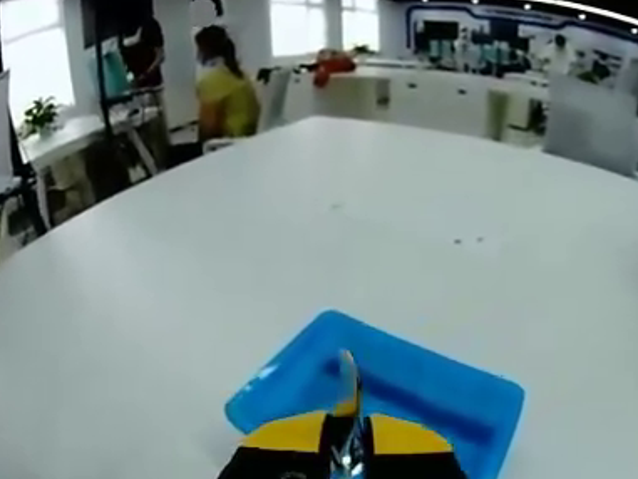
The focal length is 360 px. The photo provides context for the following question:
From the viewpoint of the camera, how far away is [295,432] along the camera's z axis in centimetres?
8.4

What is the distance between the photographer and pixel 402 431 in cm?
8.9

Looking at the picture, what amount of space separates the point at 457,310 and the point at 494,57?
5295mm

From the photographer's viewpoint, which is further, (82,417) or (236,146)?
(236,146)

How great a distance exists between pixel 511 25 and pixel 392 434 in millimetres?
5908

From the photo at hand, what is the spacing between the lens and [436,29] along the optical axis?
4563 mm

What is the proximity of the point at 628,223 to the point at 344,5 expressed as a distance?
6.32m

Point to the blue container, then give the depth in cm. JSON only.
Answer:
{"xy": [449, 402], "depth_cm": 23.6}

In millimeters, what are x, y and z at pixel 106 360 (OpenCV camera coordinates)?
(-224, 125, 306)

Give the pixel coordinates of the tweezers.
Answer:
(347, 384)

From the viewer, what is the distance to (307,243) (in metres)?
0.47

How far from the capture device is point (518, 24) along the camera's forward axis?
401.4 cm

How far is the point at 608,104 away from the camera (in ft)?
3.35

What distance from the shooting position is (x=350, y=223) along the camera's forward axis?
515mm

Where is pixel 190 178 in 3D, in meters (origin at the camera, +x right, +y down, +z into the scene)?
(-0.286, -0.134, 0.740)

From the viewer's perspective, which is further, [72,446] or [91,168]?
[91,168]

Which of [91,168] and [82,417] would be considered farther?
[91,168]

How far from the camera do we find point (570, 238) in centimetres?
43.8

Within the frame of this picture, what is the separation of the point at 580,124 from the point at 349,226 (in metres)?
1.28
